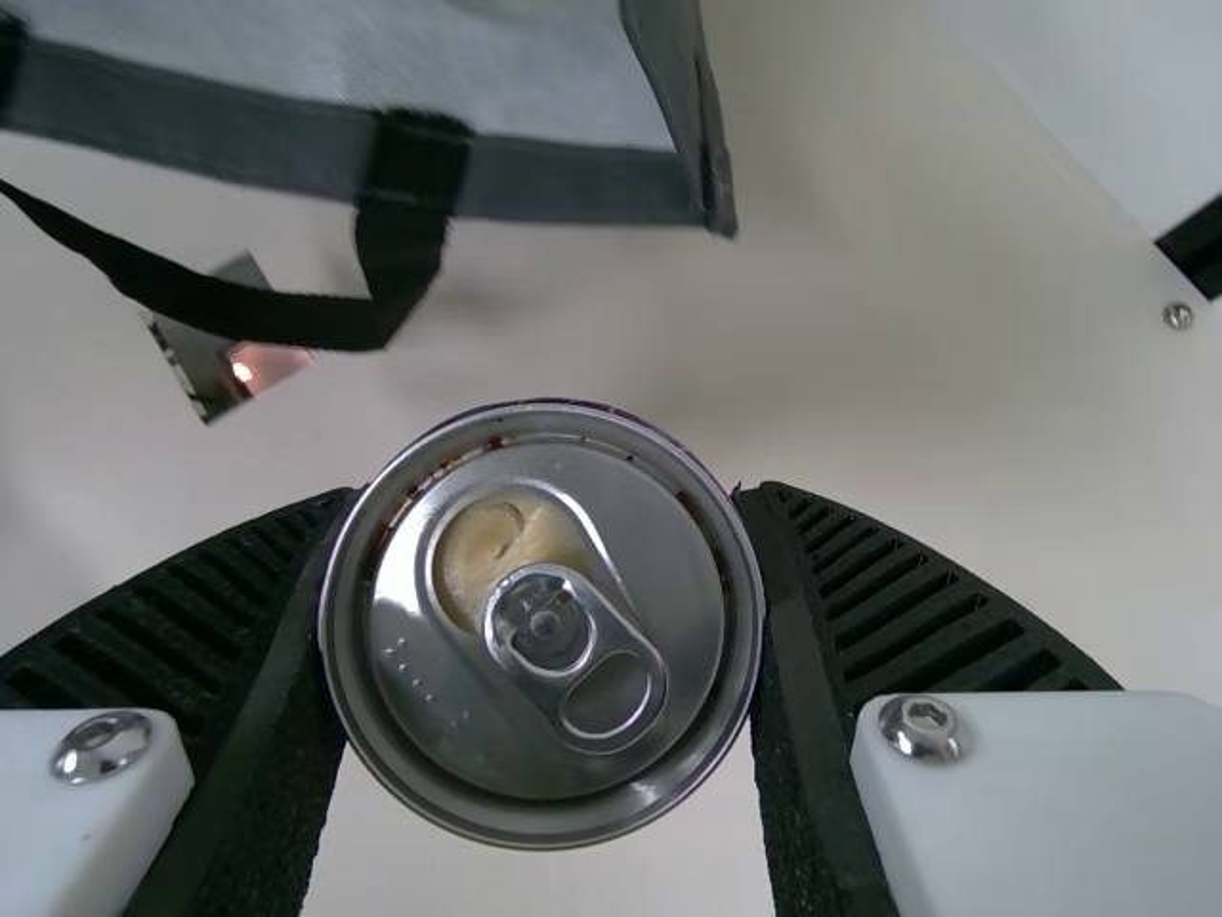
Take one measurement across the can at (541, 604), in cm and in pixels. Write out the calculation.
Actual size ≈ 5.4 cm
Opposite edges: (541, 402), (541, 849)
Size in the image = 849 - 402 = 447 px
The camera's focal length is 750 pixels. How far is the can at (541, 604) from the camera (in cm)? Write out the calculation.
Depth = focal length × actual size / size in the image = 750 × 5.4 / 447 = 9.1 cm
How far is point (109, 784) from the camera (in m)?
0.060
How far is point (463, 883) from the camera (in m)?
0.309
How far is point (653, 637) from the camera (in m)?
0.092
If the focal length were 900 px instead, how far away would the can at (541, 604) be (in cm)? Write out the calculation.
Depth = focal length × actual size / size in the image = 900 × 5.4 / 447 = 10.9 cm
